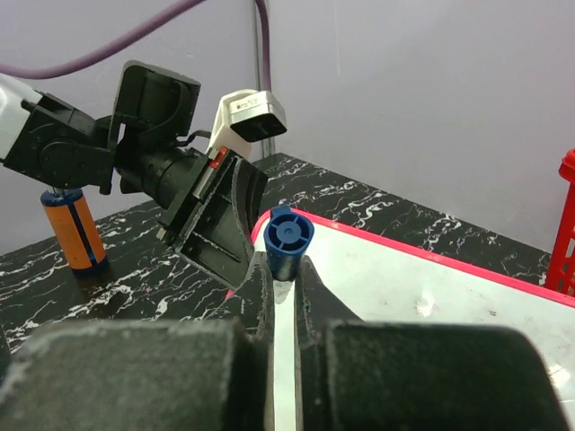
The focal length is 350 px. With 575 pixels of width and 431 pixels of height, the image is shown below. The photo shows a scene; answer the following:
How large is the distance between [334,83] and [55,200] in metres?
0.584

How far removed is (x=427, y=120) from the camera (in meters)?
0.661

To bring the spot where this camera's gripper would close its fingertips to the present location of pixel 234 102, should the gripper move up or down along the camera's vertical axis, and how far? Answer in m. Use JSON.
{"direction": "up", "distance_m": 0.120}

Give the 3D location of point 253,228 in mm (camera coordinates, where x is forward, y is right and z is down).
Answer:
(319, -34, 8)

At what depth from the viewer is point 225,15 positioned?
30.85 inches

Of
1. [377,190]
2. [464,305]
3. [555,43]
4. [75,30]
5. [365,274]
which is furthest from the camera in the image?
[377,190]

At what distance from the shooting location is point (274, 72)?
892mm

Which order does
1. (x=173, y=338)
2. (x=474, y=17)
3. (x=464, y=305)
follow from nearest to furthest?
(x=173, y=338) → (x=464, y=305) → (x=474, y=17)

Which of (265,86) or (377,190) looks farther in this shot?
(265,86)

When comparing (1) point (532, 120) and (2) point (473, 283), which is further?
(1) point (532, 120)

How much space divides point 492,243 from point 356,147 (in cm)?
34.8

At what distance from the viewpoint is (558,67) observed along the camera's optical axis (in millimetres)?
494

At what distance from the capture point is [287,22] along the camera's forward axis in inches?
31.45

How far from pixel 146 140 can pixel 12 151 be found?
0.338ft

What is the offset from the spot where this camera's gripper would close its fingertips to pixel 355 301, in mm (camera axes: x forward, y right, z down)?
(120, 51, 43)

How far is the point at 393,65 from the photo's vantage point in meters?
0.666

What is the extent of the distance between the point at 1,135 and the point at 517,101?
653mm

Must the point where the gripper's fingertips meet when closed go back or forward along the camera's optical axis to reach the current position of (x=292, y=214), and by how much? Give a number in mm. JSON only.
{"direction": "back", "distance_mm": 62}

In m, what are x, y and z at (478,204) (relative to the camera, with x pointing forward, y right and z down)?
(0.655, 0.351, -0.028)

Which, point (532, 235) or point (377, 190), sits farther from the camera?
point (377, 190)

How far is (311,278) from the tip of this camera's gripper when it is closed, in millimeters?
35

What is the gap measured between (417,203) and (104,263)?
0.612m

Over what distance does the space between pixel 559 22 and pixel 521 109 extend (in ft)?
0.392

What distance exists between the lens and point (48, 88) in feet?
2.007

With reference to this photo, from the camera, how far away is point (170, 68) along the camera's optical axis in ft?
2.441

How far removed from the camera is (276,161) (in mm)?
952

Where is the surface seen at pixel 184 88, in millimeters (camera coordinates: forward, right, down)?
(307, -93, -115)
